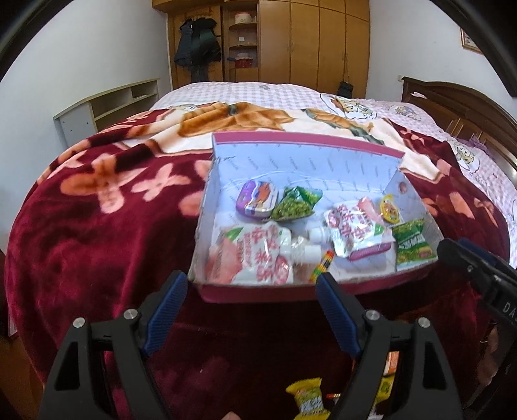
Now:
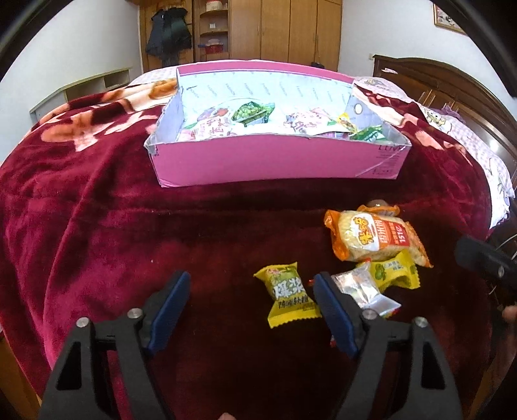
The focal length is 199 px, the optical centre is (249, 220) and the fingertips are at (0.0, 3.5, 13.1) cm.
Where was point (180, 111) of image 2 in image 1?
[217, 186]
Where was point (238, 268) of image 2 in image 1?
[274, 381]
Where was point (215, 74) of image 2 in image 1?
[257, 145]
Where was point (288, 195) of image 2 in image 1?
[326, 319]
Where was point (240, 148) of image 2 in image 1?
[289, 296]
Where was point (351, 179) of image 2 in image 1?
[387, 289]
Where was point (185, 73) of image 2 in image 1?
[223, 142]
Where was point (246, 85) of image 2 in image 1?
[291, 159]
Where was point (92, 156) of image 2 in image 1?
[122, 233]
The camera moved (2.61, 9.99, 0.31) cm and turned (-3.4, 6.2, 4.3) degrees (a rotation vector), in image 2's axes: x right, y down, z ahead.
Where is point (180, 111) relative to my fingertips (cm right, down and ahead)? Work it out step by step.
Match in image 1: (217, 186)
Lens distortion: too large to triangulate
Estimated depth ≈ 24.0 cm
Right of the camera ≈ -9.9 cm
Down from the camera ≈ -15.5 cm
Offset = (right, down, depth) - fingertips = (-9.9, -15.5, 24.0) - (0.0, 3.5, 13.1) = (-9.9, -19.0, 10.9) cm
If I closed now, would that point be between the fingertips? no
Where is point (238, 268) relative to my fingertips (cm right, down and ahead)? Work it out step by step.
Match in image 1: (274, 381)
Lens distortion: too large to triangulate
Estimated depth ≈ 13.7 cm
Right of the camera = (x - centre x) · depth / focal length = (238 - 249) · 13.7 / 199 = -0.8 cm
Down from the camera = (y - centre y) · depth / focal length = (268 - 220) · 13.7 / 199 = 3.3 cm
Offset = (right, down, depth) - fingertips = (-0.8, 3.3, 13.7) - (0.0, 3.5, 13.1) = (-0.8, -0.2, 0.6) cm
If I closed now, would that point be between the fingertips? maybe
